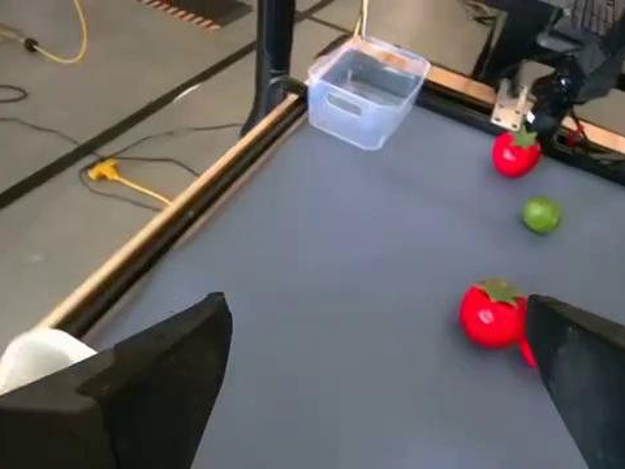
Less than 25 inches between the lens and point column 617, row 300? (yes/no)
yes
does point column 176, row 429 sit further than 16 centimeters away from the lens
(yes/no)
no
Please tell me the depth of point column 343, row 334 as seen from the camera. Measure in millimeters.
approx. 419 millimeters
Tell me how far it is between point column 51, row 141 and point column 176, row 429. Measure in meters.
approx. 2.088 meters
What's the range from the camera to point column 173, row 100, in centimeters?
approx. 214.6 centimeters
